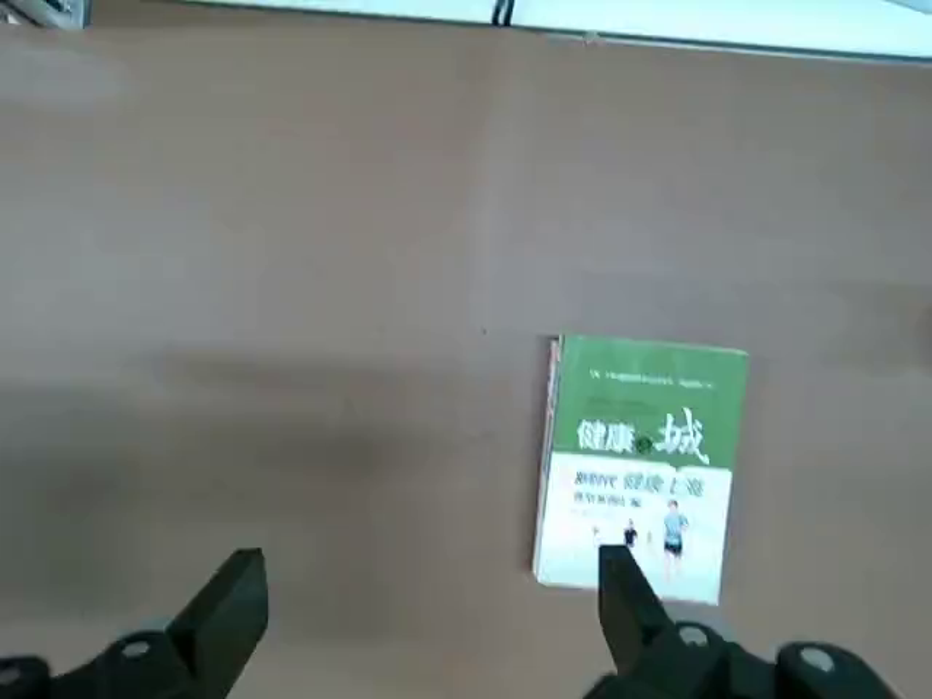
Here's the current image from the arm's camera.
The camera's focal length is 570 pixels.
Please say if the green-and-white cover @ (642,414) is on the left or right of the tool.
Right for the green-and-white cover @ (642,414).

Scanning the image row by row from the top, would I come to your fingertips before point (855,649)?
Yes.

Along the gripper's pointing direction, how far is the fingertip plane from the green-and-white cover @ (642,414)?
37.1 cm or so.

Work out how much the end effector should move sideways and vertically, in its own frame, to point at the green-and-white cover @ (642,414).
It's 17.1 cm right and 4.7 cm down in the gripper's frame.

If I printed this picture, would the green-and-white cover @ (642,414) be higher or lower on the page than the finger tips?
The green-and-white cover @ (642,414) is higher in the picture.

